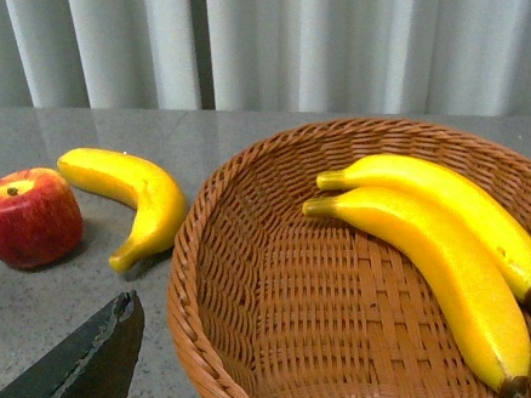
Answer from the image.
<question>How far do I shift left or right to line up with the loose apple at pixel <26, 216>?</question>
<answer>186 millimetres to the left.</answer>
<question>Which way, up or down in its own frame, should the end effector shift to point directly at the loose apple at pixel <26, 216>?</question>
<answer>Down.</answer>
